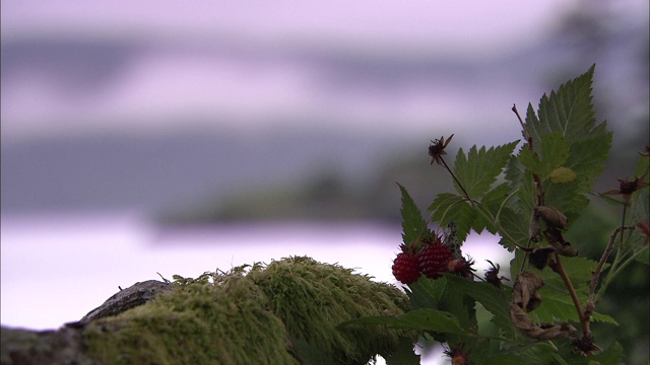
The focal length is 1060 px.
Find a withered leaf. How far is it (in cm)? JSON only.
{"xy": [537, 330], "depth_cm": 45.6}
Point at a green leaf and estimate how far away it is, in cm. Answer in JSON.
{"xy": [572, 129], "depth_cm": 50.5}
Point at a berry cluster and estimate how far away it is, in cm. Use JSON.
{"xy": [429, 262], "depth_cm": 51.9}
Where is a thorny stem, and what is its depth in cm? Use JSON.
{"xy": [573, 295], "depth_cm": 47.6}
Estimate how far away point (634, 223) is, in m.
0.492
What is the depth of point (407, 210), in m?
0.544
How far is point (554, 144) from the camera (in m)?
0.474
